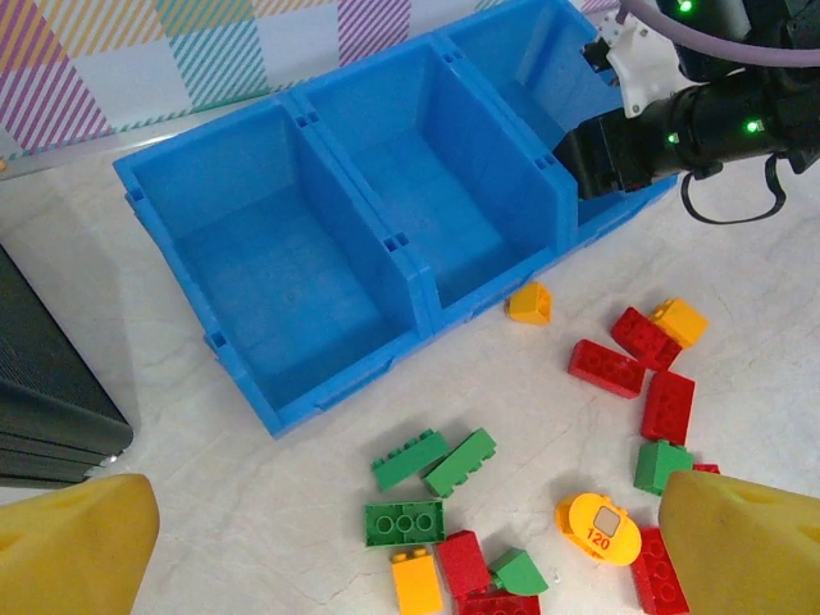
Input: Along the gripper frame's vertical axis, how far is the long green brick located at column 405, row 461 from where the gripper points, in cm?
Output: 21.6 centimeters down.
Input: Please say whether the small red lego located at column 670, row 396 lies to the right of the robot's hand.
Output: Yes.
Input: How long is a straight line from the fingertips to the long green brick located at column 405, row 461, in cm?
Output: 32.4 centimeters.
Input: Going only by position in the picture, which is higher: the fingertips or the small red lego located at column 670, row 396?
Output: The small red lego located at column 670, row 396.
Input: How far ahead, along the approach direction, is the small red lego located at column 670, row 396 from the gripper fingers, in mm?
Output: 309 millimeters.
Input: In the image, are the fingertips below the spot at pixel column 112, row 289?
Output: Yes.
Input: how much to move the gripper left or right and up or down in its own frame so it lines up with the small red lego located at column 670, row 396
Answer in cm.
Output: 24.7 centimeters right, then 20.2 centimeters down.
